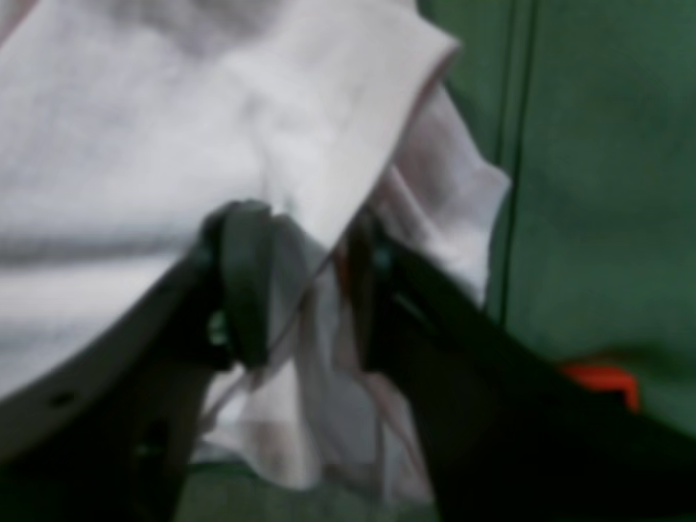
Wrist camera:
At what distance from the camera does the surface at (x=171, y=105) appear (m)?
0.116
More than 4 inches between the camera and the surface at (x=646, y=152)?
yes
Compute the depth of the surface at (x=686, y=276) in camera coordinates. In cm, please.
12.6
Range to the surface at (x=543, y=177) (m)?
0.125
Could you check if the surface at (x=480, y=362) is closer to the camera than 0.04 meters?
no
